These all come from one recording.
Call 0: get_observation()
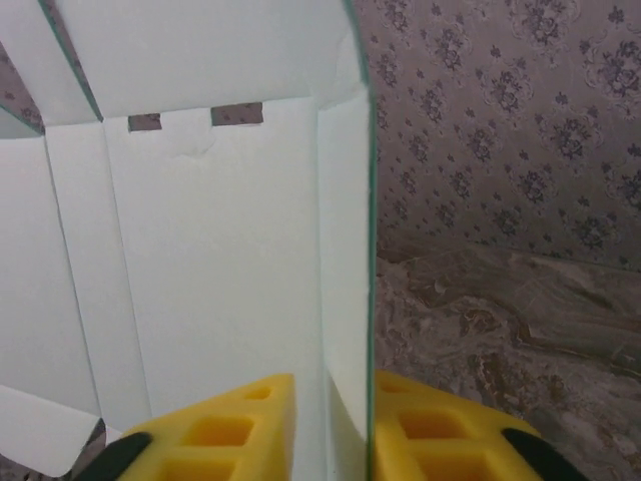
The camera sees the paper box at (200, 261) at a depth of 5.2 inches.
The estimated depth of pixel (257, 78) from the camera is 4.1 inches.
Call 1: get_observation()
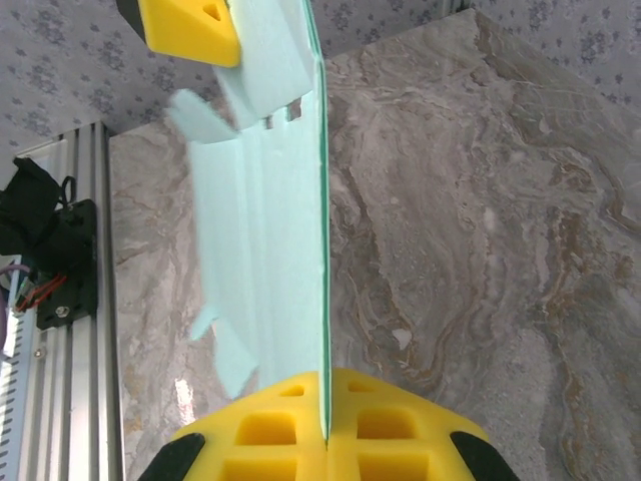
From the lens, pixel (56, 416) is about 15.9 inches away.
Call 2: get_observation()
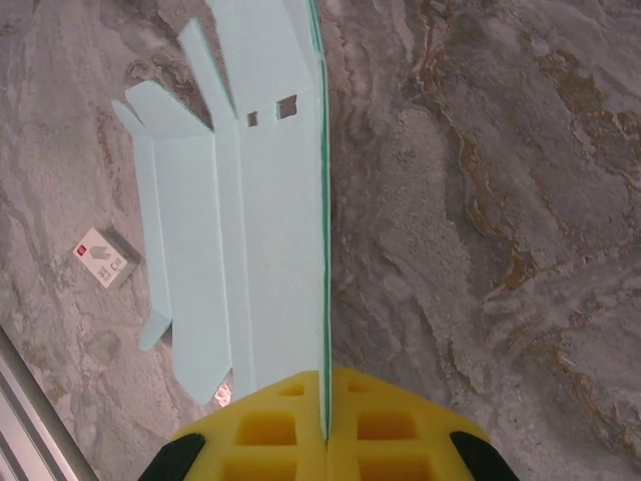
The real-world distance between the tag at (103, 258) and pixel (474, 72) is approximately 14.2 inches.
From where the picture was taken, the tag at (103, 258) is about 13.8 inches away.
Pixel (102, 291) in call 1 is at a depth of 19.1 inches.
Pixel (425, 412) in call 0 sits 2.8 inches from the camera.
